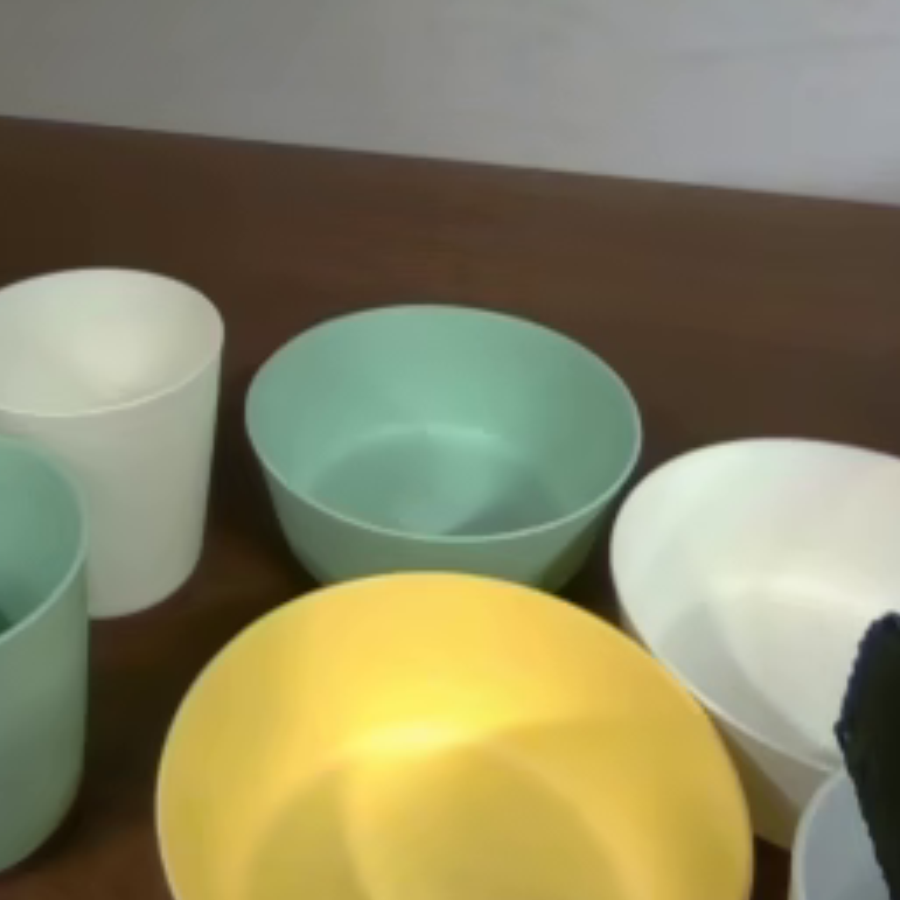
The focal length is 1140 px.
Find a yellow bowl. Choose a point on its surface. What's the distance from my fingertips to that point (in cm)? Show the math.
Where the fingertips would meet: pixel (308, 686), depth ≈ 9.5 cm
Yellow bowl: pixel (435, 754), depth ≈ 28.7 cm
Ahead = object depth - fingertip depth = 28.7 - 9.5 = 19.2 cm
Right of the fingertips ≈ 3.0 cm
Down from the fingertips ≈ 8.5 cm
Distance = √(ahead² + right² + down²) = √(19.2² + 3.0² + 8.5²) = 21.2 cm
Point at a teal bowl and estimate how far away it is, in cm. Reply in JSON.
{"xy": [442, 421], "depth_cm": 41.0}
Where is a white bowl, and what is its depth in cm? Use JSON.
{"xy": [786, 537], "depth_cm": 34.2}
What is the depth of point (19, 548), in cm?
27.9
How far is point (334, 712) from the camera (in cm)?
28.3
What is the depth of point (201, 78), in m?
0.65
